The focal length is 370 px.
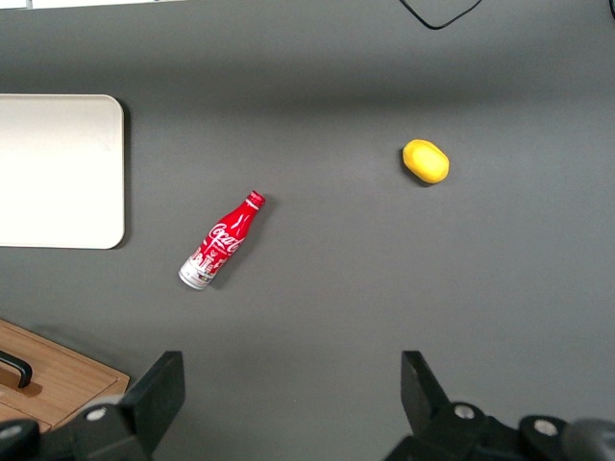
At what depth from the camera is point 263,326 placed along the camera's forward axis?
651 mm

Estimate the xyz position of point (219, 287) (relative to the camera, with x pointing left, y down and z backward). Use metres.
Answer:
(0.162, 0.099, -0.650)

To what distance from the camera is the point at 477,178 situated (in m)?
0.626

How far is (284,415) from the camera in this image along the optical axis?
2.156 feet

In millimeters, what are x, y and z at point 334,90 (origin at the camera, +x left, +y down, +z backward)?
(-39, -238, -625)

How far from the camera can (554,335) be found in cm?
63.6

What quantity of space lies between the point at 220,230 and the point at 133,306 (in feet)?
0.739

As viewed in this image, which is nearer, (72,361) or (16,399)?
(16,399)

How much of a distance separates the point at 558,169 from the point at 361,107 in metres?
0.350

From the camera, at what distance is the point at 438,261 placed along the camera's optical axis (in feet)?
2.083

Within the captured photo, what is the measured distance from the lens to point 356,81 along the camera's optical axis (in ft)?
2.044

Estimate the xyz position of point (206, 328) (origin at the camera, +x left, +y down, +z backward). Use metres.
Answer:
(0.187, 0.174, -0.655)

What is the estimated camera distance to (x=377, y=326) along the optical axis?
2.112 feet

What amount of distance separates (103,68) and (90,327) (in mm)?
457

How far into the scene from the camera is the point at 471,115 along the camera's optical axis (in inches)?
24.44

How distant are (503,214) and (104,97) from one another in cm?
71.5

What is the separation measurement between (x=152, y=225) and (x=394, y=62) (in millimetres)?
501

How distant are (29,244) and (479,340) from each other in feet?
2.673

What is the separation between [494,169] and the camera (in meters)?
0.624

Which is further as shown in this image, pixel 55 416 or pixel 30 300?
pixel 30 300
